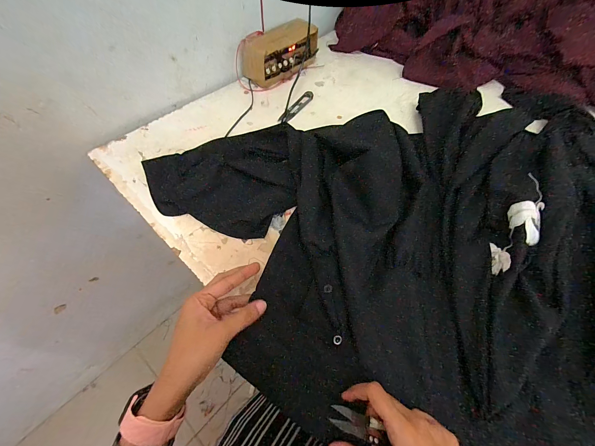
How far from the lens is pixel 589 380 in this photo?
298mm

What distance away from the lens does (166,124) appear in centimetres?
53.4

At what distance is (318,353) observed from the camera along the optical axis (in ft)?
1.106

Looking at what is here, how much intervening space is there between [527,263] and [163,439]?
0.452m

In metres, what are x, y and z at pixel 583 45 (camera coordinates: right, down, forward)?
(0.627, -0.389, 0.586)

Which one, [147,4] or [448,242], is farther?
[147,4]

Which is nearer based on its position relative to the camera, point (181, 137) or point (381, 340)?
point (381, 340)

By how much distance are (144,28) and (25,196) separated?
368 mm

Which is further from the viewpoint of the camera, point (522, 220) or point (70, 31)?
point (70, 31)

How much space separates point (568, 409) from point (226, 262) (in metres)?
0.435

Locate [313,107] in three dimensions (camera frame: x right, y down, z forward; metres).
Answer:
(0.035, -0.252, 0.583)

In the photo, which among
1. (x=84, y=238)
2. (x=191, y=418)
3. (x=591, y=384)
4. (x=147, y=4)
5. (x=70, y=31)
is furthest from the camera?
(x=191, y=418)

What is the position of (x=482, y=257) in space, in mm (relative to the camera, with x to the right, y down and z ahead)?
(249, 46, 359)

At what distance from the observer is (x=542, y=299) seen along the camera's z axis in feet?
1.083

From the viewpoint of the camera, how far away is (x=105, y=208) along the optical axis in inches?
25.29

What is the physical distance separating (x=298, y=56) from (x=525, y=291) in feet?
2.070

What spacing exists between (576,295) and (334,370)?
0.306 meters

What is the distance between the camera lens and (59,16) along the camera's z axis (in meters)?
0.374

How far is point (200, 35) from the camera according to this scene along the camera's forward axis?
52.2 cm

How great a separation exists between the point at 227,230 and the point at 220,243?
0.074 ft

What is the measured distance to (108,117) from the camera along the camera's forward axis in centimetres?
50.7

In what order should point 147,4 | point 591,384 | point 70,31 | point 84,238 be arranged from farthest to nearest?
point 84,238, point 147,4, point 70,31, point 591,384

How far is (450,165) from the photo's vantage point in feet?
1.499
